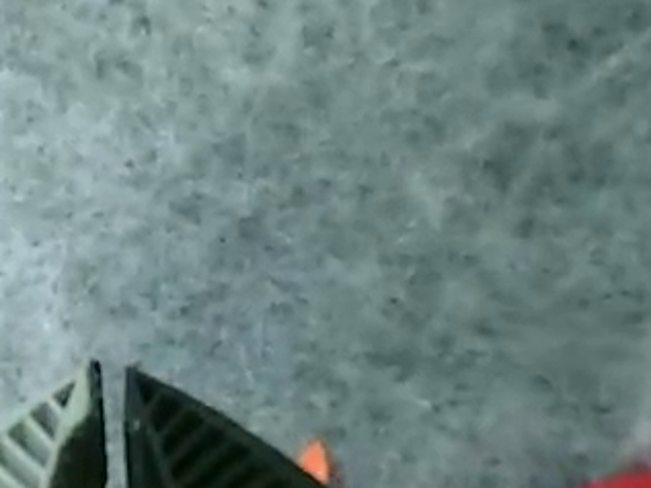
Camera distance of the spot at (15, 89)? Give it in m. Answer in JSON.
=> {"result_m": 0.123}
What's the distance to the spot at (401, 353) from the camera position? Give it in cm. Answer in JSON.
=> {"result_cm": 13.6}
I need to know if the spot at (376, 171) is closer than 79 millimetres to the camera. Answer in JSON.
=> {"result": false}
